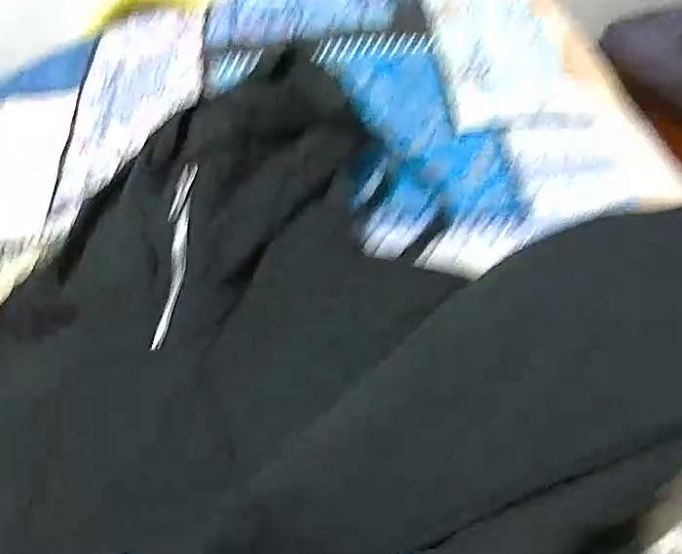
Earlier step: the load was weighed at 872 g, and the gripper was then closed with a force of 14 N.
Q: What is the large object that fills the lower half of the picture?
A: It is a black garment that resembles a jacket.
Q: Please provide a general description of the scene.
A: A dark garment with a thin white strip on it is spread across most of the view. Beneath it lies a patterned cloth with patches of blue and white. The image is blurred, and a dark object is partly visible at the upper right.
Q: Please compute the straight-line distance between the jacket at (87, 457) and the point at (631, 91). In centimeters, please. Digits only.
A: 143.8
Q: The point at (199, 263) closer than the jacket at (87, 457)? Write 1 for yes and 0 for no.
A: 0
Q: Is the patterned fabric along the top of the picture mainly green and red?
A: No, mainly blue and white.
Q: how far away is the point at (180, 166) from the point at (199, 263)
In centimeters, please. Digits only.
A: 8.2
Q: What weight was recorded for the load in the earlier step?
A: The recorded weight of the load was 872 g.
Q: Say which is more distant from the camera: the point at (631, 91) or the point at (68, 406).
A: point at (631, 91)
